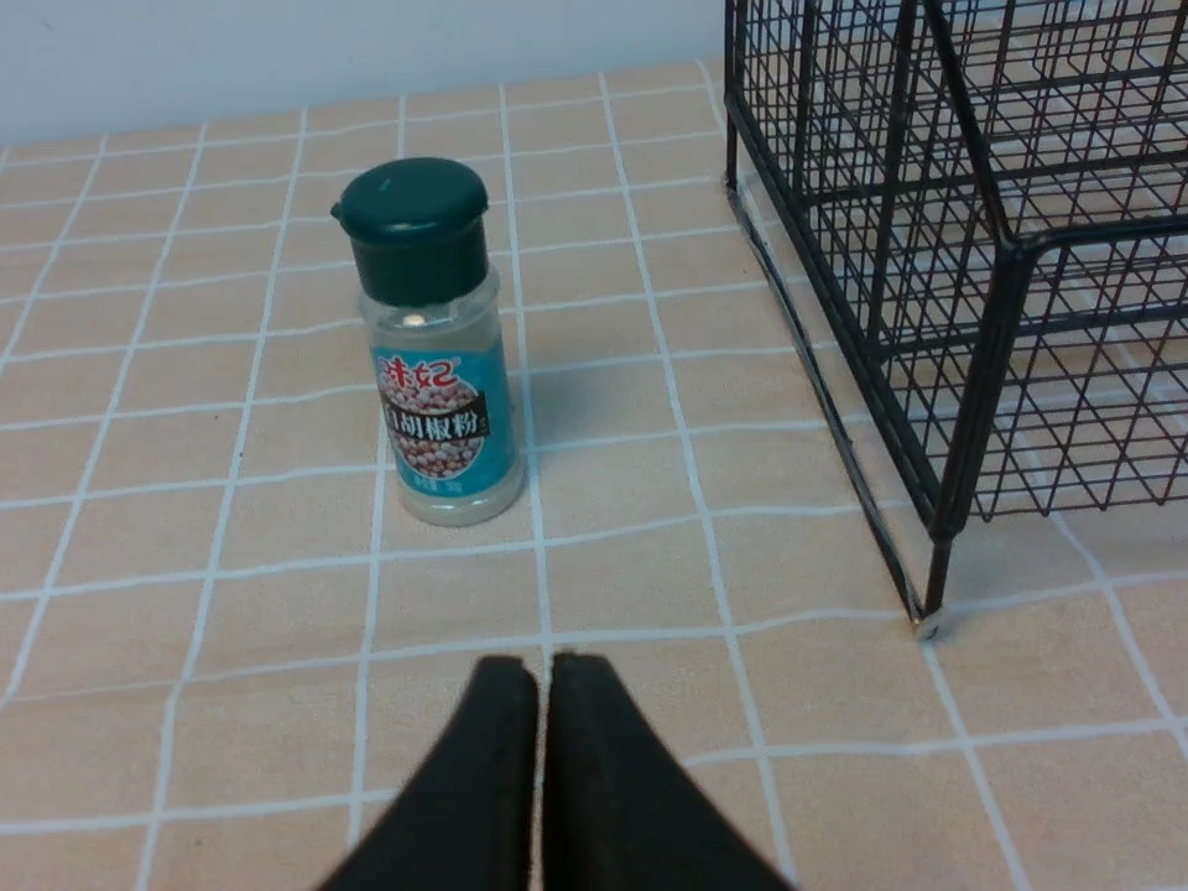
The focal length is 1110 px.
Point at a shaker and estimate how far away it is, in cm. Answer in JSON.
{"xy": [437, 345], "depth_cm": 28.4}
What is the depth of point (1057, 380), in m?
0.325
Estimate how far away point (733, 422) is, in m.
0.351
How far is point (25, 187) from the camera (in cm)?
52.1
